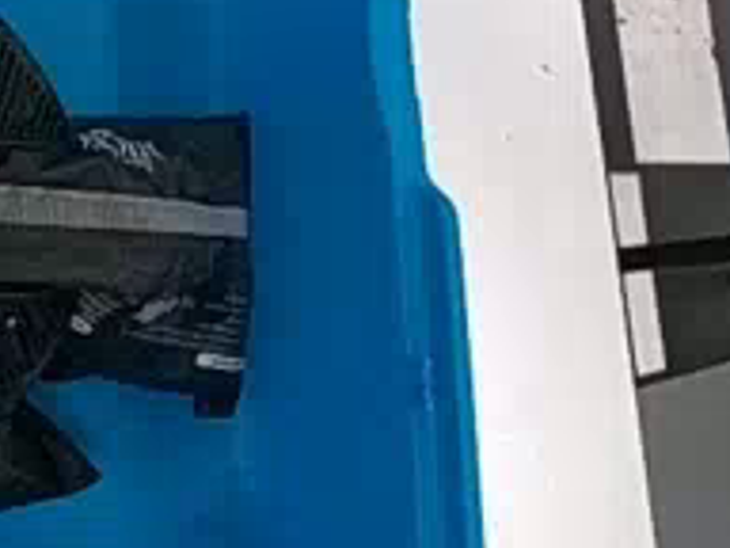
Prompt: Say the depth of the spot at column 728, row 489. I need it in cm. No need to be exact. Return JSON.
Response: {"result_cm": 187}

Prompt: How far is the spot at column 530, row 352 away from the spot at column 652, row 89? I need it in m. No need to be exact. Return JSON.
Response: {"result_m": 1.65}

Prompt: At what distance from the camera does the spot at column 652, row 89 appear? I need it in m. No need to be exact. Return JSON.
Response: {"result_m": 1.83}

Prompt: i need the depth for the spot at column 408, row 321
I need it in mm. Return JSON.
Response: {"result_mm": 217}

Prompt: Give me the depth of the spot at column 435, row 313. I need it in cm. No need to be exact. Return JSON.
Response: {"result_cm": 22}

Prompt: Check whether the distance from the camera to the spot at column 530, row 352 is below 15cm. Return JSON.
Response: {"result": false}

